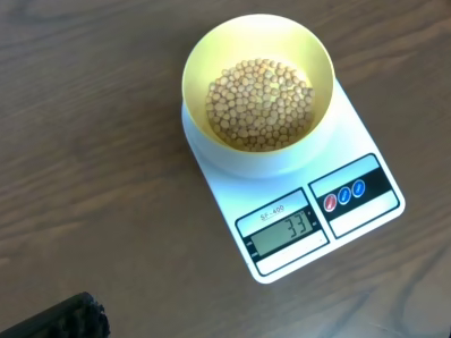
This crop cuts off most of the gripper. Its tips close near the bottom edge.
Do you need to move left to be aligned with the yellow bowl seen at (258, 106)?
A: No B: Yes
B
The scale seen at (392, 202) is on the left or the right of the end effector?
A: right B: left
A
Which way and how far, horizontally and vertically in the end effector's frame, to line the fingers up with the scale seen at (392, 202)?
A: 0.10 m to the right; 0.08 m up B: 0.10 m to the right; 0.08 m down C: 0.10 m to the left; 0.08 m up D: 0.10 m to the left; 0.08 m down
B
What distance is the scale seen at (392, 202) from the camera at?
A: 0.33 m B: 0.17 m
A
